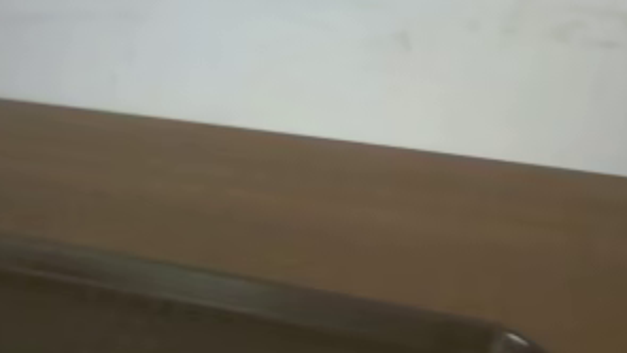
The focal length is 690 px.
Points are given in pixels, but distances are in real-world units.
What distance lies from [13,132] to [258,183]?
9.17 inches

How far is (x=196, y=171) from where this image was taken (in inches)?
22.55

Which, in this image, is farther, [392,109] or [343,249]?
[392,109]

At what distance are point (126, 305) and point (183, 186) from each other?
16.0cm

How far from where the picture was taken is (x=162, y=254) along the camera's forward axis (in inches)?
18.10

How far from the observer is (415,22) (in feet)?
1.94

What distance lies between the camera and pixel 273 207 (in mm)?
520

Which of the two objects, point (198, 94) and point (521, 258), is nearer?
point (521, 258)

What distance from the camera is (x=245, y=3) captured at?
61.6 cm

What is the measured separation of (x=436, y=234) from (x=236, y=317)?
6.66 inches

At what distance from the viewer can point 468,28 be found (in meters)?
0.58

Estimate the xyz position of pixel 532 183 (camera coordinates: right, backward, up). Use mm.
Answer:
(188, -577, -6)

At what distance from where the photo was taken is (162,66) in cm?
65.7

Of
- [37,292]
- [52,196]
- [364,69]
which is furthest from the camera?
[364,69]

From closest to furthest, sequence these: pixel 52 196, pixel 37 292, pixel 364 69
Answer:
pixel 37 292 → pixel 52 196 → pixel 364 69

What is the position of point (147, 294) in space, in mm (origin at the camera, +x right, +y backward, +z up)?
(-96, -411, -70)

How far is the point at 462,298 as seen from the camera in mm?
423

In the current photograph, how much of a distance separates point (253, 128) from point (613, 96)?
32.3 centimetres

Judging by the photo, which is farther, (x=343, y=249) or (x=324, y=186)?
(x=324, y=186)

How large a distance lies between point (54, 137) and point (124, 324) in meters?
0.29

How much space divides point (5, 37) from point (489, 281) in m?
0.51

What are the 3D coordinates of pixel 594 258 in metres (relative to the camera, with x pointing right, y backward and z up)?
(0.200, -0.471, -0.058)

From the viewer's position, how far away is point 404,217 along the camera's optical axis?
1.684 ft
